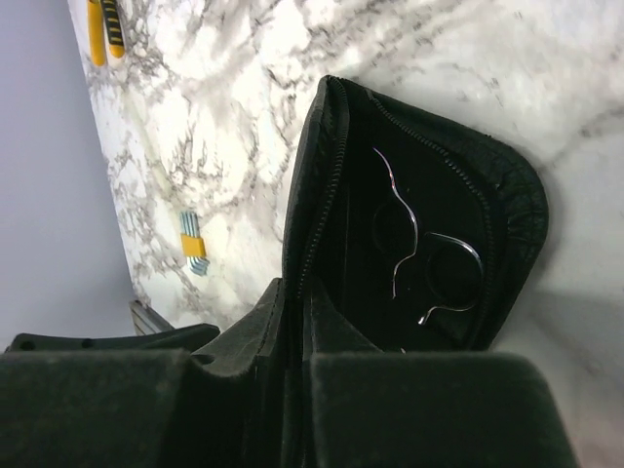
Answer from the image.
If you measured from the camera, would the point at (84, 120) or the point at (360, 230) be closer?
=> point at (360, 230)
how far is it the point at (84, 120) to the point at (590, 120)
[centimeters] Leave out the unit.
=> 73.0
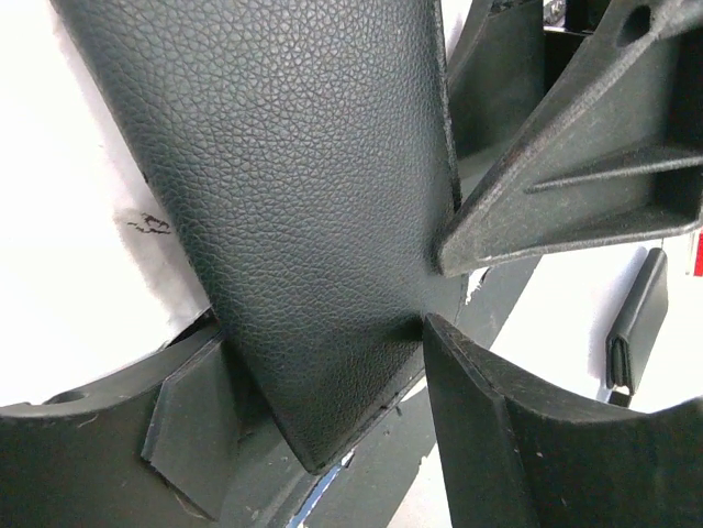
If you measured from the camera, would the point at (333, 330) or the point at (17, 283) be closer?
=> point at (17, 283)
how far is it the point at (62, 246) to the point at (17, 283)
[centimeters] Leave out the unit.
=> 1.1
